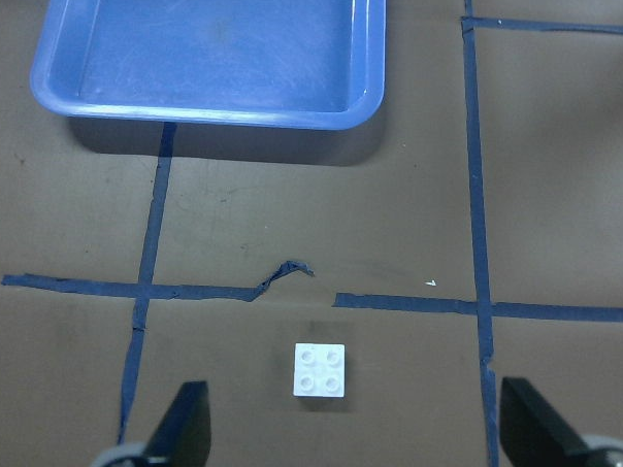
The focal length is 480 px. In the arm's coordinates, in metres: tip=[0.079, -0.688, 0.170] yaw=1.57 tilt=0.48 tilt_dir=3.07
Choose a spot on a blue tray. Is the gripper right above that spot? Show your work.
Blue tray: at (242, 48)
Where the gripper would land: (330, 397)
Offset right in the image ≈ -0.065 m
Offset up in the image ≈ 0.272 m
Image right, in the arm's axes = (cos(yaw), sin(yaw)) = (cos(1.57), sin(1.57)) = (0.001, 1.000)
Image up, in the arm's axes = (-sin(yaw), cos(yaw)) = (-1.000, 0.001)
Move = offset right · image right + offset up · image up = -0.065 · (0.001, 1.000) + 0.272 · (-1.000, 0.001) = (-0.272, -0.065) m
Target = tip + move = (0.079, -0.688) + (-0.272, -0.065) = (-0.193, -0.753) m
Length of the move = √((-0.272)² + (-0.065)²) = 0.280 m
Lined up (within 0.02 m)? 0.280 ≥ 0.02, so no
